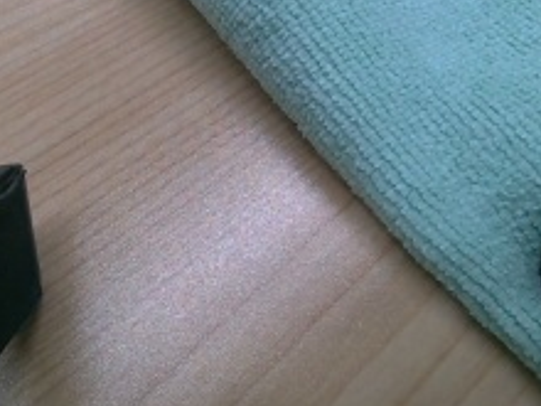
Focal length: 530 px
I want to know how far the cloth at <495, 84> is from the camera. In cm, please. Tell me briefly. 10.2 centimetres from the camera.
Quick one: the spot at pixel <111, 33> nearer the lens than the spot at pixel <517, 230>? No.
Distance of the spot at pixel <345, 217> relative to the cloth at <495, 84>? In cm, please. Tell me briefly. Around 3.8 centimetres, point to point.
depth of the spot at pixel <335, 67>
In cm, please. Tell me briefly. 9.7 centimetres from the camera.
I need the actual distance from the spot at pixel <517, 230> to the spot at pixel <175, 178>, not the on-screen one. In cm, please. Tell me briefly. approx 6.3 centimetres
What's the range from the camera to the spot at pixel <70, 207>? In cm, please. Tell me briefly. The depth is 10.1 centimetres.
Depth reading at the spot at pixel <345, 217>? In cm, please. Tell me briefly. Maybe 10.2 centimetres.
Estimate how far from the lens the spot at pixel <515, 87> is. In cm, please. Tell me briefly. Looks like 10.3 centimetres.
